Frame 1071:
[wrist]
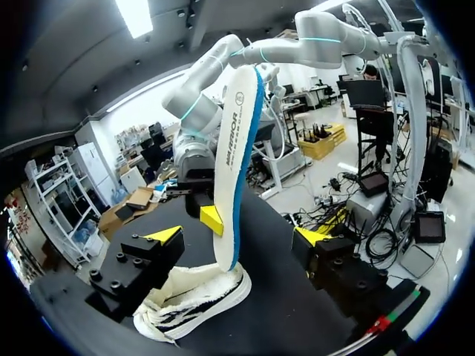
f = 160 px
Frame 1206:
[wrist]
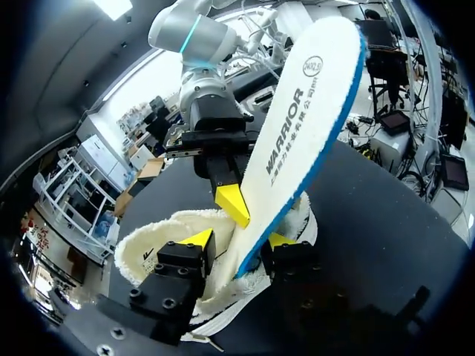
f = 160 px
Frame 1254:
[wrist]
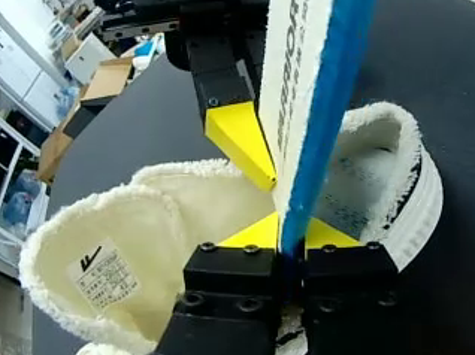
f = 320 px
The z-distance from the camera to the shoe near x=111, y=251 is 13.8 centimeters.
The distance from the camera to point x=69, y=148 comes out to 64.3 centimeters.
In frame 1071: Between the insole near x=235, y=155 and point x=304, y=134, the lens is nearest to the insole near x=235, y=155.
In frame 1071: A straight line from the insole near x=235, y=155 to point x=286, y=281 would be 23.3 centimeters long.
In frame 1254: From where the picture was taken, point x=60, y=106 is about 355.3 centimeters away.
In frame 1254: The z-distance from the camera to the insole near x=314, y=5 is 5.7 centimeters.
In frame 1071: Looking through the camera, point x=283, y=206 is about 149.8 centimeters away.
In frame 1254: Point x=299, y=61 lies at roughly 7.1 centimeters from the camera.
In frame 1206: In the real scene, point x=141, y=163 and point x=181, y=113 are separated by 384.1 centimeters, point to point.
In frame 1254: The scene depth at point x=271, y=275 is 8.9 centimeters.
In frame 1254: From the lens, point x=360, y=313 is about 7.5 centimeters away.
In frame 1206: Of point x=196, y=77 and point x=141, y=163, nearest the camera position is point x=196, y=77.
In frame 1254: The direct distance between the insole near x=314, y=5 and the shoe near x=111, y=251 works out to 13.2 centimeters.
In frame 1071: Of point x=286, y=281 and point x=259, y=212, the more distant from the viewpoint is point x=259, y=212.
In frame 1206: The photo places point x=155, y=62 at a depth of 313.5 centimeters.
